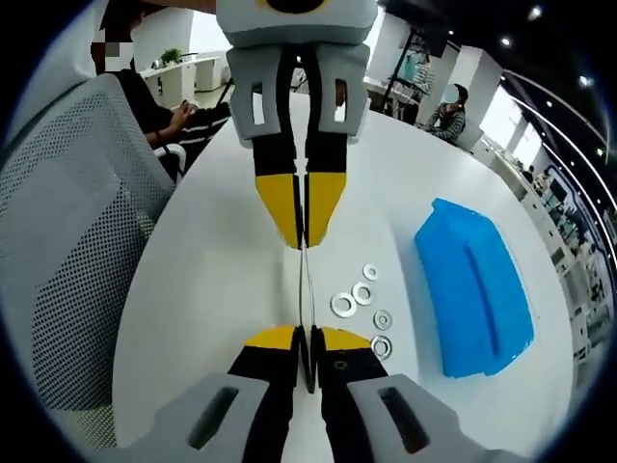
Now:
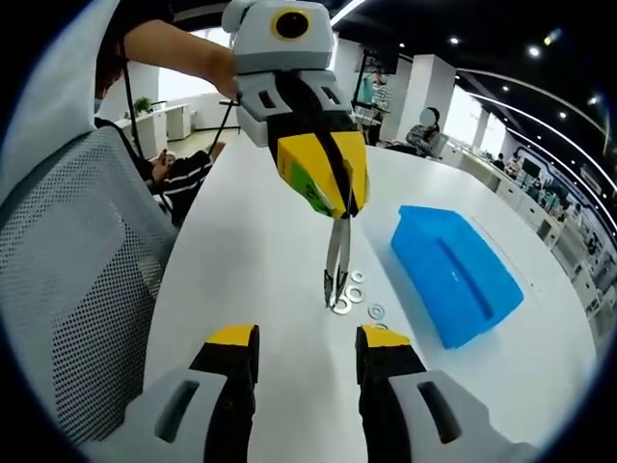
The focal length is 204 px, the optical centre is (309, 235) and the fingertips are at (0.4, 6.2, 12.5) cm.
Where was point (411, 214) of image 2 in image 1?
[444, 210]
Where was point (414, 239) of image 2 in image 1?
[441, 240]
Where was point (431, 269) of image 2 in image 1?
[451, 280]
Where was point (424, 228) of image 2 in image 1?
[455, 229]
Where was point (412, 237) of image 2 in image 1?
[439, 237]
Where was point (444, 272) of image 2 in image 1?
[464, 286]
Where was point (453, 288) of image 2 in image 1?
[469, 308]
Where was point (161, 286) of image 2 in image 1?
[145, 249]
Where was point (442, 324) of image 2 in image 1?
[448, 348]
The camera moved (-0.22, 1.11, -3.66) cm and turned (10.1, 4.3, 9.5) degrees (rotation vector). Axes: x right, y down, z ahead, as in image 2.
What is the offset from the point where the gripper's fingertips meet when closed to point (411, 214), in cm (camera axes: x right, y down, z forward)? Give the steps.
Same point in image 1: (444, 210)
Lens distortion: too large to triangulate
Estimated depth ≈ 22.5 cm
Right of the camera ≈ 12.4 cm
Down from the camera ≈ -2.6 cm
From the fingertips = (right, down, depth) − fingertips = (12.4, -2.6, 22.5) − (0.4, 6.2, 12.5) = (12.0, -8.8, 10.0) cm
Between the fingers? no
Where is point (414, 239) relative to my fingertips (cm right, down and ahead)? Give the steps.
Same point in image 1: (441, 240)
Lens distortion: too large to triangulate
Estimated depth ≈ 19.9 cm
Right of the camera ≈ 11.3 cm
Down from the camera ≈ 0.4 cm
From the fingertips = (right, down, depth) − fingertips = (11.3, 0.4, 19.9) − (0.4, 6.2, 12.5) = (10.9, -5.8, 7.4) cm
Between the fingers? no
